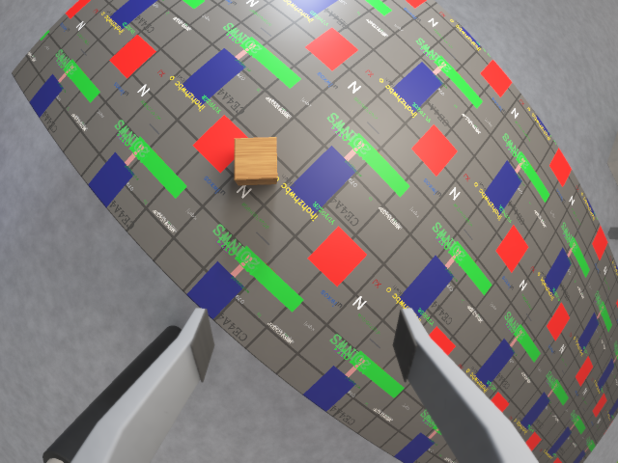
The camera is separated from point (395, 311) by 41 cm.
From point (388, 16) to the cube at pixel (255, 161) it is 32 cm.
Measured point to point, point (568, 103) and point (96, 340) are 281 cm apart.
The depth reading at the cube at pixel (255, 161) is 34 cm.
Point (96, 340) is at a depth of 109 cm.
